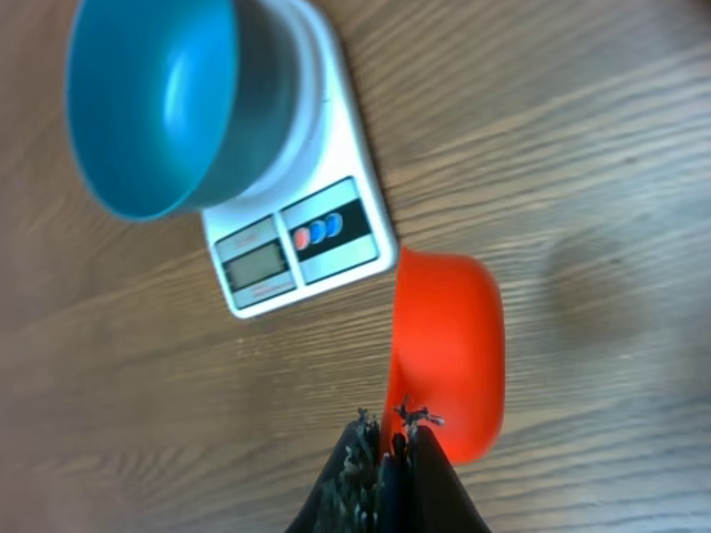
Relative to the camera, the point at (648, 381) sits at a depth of 235 millimeters.
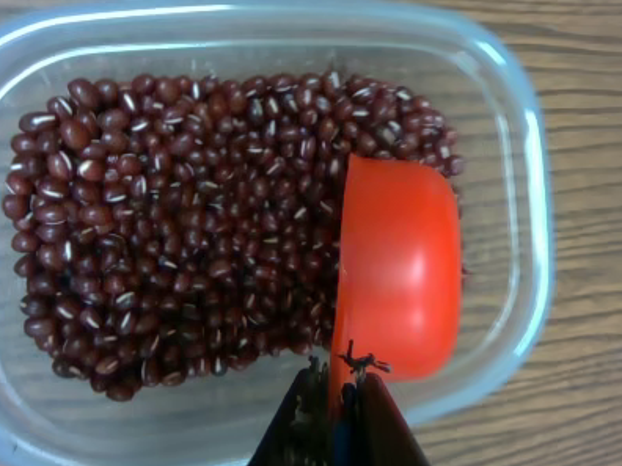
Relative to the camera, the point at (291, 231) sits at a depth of 162 millimeters.
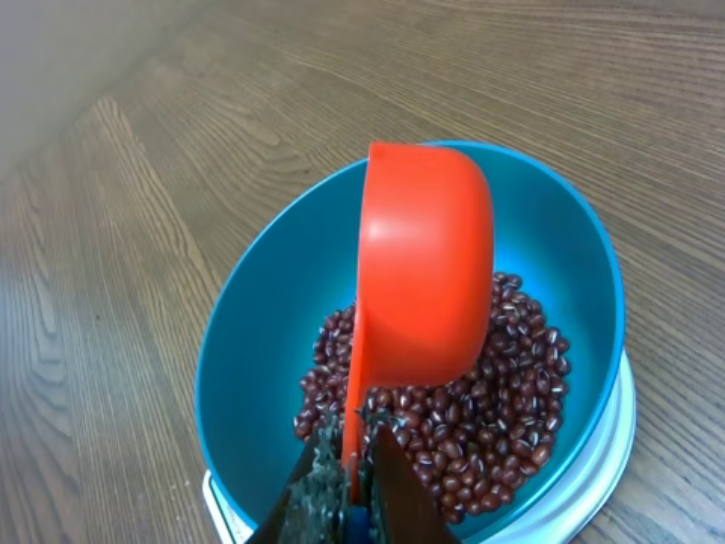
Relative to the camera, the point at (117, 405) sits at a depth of 374 millimeters.
